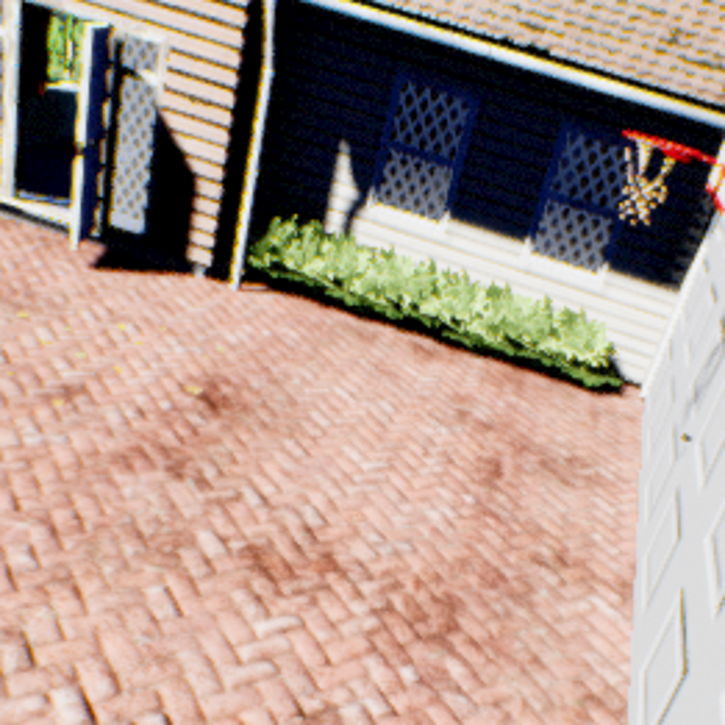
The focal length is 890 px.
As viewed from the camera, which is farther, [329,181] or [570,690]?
[329,181]

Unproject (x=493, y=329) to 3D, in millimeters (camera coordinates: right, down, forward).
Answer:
(1574, -324, 10752)

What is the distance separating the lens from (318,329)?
10.5 m

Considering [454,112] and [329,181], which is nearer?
[329,181]

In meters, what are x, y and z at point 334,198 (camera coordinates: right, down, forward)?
(-0.30, -1.92, 11.72)

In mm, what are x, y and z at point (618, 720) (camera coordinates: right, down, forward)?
(1502, 2095, 4828)

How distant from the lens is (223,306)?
34.5 ft

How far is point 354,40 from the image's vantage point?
11.2 metres

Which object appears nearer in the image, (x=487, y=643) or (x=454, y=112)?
(x=487, y=643)

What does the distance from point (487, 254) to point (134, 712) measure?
321 inches

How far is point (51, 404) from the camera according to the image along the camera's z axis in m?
7.23

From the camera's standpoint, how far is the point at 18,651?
175 inches

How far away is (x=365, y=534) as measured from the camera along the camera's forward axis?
6.29m

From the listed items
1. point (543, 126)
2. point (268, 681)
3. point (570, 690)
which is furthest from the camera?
point (543, 126)

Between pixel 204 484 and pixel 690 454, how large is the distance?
347cm

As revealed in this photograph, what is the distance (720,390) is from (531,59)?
15.3 feet

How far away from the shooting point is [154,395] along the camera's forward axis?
7.80 m

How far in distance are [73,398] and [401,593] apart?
3.32 m

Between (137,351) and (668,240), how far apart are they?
6.15 metres

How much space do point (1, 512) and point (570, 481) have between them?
4.78m

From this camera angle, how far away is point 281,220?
11786 mm

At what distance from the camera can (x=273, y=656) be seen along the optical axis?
479 centimetres

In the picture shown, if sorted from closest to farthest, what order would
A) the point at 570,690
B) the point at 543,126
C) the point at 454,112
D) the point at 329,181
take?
the point at 570,690, the point at 543,126, the point at 329,181, the point at 454,112
